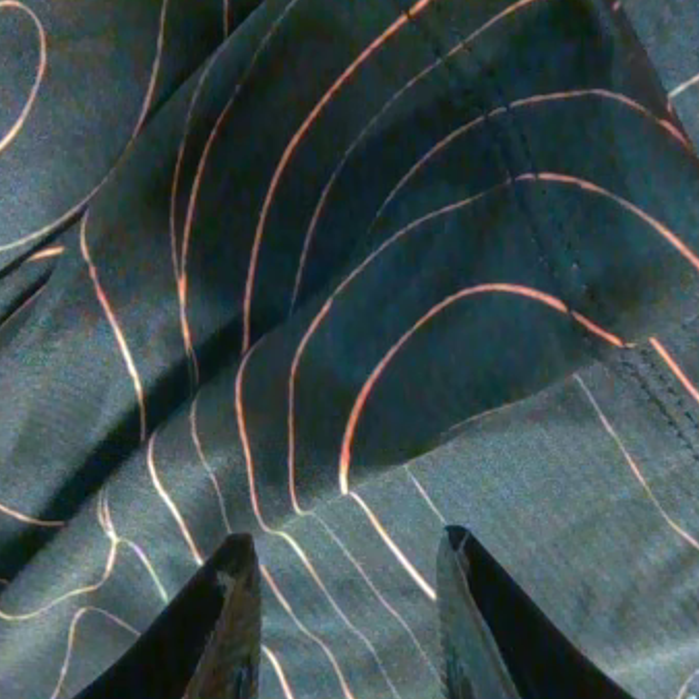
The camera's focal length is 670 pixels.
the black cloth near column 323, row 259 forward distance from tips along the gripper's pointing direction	3.1 cm
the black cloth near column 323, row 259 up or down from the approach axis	up
